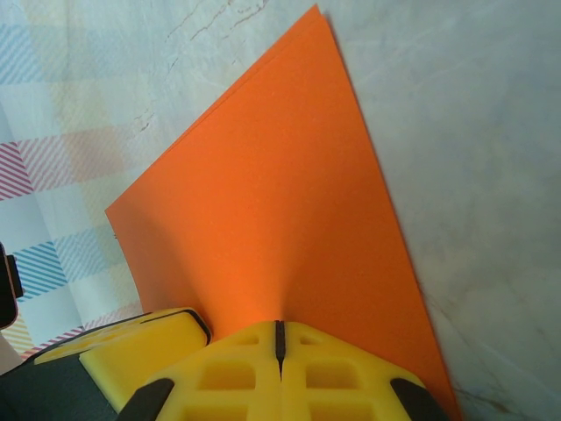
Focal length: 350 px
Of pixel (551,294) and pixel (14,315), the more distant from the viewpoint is pixel (14,315).
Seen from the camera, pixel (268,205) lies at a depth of 8.3 cm.
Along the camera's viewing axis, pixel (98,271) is 29.7 cm out.
